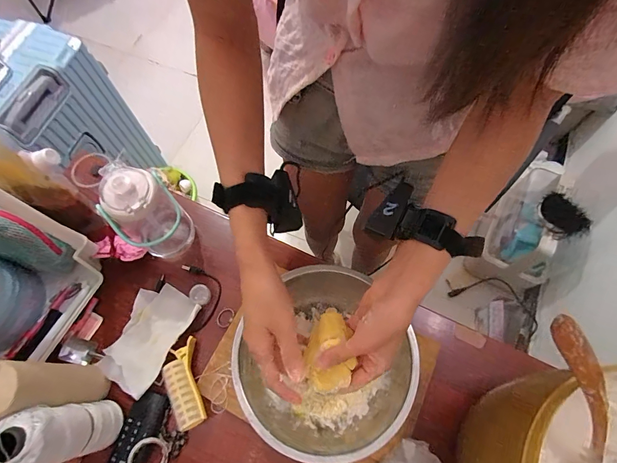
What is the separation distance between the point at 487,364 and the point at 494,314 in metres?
0.751

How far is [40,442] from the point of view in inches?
12.50

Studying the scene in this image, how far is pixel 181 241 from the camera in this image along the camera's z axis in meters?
0.546

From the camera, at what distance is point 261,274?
13.29 inches

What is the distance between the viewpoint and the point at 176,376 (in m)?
0.456

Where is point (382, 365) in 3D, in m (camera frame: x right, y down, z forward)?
(0.079, 0.143, 0.364)

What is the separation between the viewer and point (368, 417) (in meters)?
0.428

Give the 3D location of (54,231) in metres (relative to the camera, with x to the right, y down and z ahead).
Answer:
(-0.329, 0.000, 0.443)

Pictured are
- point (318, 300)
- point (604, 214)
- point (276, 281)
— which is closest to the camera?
point (276, 281)

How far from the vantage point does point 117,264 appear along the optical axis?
0.543m

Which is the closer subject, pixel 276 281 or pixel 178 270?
pixel 276 281

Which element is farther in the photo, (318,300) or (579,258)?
(579,258)

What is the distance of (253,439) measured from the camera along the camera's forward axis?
449 mm

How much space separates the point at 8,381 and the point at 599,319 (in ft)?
4.099

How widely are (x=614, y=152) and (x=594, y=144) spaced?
5.6 cm

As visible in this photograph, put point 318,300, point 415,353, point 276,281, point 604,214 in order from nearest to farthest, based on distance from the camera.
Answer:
1. point 276,281
2. point 415,353
3. point 318,300
4. point 604,214

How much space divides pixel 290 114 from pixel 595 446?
0.523 meters

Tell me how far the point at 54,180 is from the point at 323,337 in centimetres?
41.5

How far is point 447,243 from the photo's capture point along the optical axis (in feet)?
1.135

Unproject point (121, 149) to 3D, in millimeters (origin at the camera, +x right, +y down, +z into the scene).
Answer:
(-603, -264, 1101)

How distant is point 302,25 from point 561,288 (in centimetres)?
113.2

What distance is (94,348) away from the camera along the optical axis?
495 millimetres

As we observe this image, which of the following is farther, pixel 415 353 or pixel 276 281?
pixel 415 353
